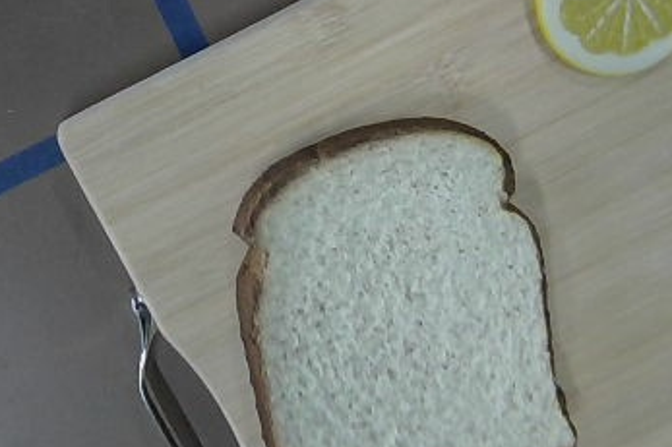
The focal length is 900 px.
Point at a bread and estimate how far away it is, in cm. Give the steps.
Location: (392, 281)
Opposite edges: (244, 348), (542, 280)
Apparent size = sqrt((542 - 244)**2 + (348 - 280)**2) = 306 px
True size ~ 10.4 cm
Distance from the camera = focal length * true size / apparent size = 900 * 10.4 / 306 = 30.6 cm
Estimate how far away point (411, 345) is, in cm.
31.5
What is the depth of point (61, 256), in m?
0.311
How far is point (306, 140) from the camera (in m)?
0.299
